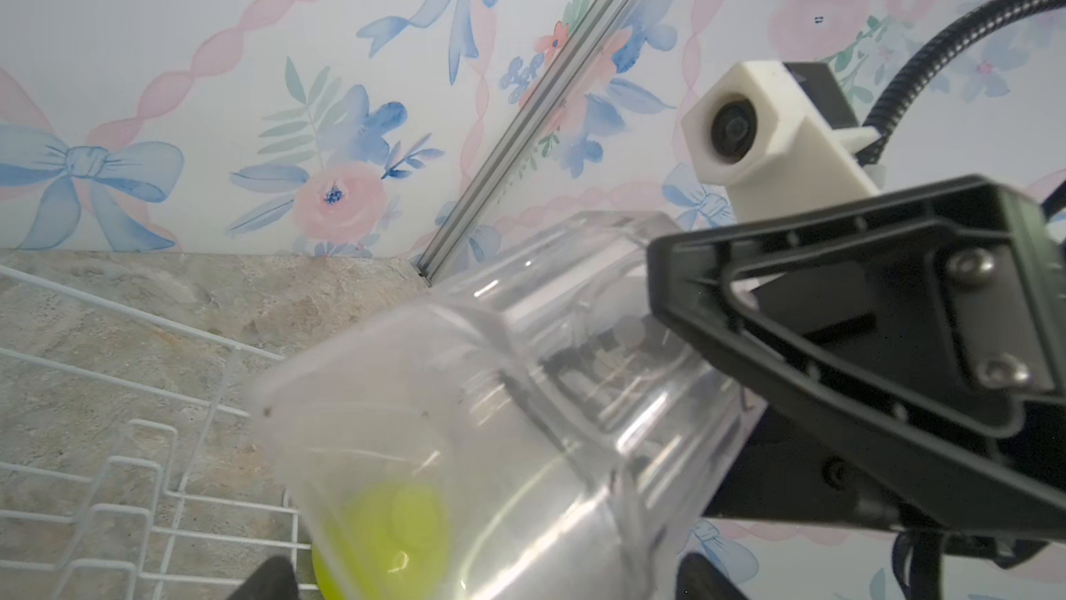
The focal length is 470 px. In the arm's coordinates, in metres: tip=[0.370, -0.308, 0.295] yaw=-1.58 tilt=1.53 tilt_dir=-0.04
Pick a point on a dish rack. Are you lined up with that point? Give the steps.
Dish rack: at (60, 504)
Spot straight below the gripper: below the image
Gap right in the image ~ -0.128 m
Gap up in the image ~ 0.143 m
Image right, in the arm's axes = (cos(yaw), sin(yaw)) = (cos(-1.58), sin(-1.58)) = (-0.009, -1.000)
Image up, in the arm's axes = (-sin(yaw), cos(yaw)) = (1.000, -0.009)
Move = gap right * image right + gap up * image up = -0.128 * (-0.009, -1.000) + 0.143 * (1.000, -0.009) = (0.144, 0.127) m
Target = tip + move = (0.370, -0.308) + (0.144, 0.127) = (0.514, -0.181) m
Distance to move = sqrt(0.144**2 + 0.127**2) = 0.192 m
Lined up (within 0.02 m)? 0.192 >= 0.02, so no
